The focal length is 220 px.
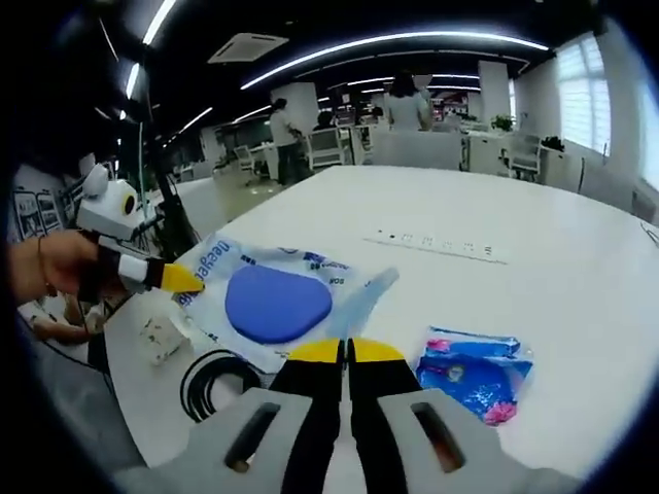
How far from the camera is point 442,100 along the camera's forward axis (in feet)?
12.973

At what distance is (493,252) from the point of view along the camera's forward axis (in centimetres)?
33.4

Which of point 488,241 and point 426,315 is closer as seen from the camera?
point 426,315

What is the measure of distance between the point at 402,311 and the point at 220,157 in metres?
5.565

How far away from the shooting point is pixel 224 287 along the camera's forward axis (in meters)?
0.194

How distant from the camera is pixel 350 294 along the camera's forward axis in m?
0.171

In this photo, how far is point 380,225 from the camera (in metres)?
0.480

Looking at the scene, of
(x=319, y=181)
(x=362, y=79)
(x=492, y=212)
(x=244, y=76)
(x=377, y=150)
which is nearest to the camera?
(x=492, y=212)

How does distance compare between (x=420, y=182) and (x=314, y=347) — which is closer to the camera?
(x=314, y=347)

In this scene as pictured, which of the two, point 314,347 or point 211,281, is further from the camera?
point 211,281

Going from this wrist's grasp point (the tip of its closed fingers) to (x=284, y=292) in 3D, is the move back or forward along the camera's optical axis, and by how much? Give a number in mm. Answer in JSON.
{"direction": "forward", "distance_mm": 58}

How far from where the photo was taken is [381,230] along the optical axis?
0.465 metres

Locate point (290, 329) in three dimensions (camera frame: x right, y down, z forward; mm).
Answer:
(-38, 69, 156)

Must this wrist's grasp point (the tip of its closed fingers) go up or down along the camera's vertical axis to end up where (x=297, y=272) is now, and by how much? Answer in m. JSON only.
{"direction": "up", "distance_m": 0.025}

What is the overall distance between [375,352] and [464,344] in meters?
0.186

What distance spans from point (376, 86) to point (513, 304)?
18.302ft

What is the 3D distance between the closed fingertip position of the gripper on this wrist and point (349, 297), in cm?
4.3

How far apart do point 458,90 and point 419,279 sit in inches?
223.64

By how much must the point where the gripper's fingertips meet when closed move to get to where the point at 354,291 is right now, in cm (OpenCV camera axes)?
(0.0, -1.4, 4.5)

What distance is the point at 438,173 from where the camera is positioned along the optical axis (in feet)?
2.578

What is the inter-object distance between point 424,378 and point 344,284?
0.131 m

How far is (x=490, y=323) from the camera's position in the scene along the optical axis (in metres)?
0.220

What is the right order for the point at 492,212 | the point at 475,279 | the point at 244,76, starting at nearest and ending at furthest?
the point at 475,279 < the point at 492,212 < the point at 244,76

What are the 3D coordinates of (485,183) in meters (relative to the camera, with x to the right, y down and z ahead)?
(0.525, -0.208, 0.639)

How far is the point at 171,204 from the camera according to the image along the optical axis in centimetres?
52.6

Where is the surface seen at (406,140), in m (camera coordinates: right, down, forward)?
(0.333, -0.509, 0.978)
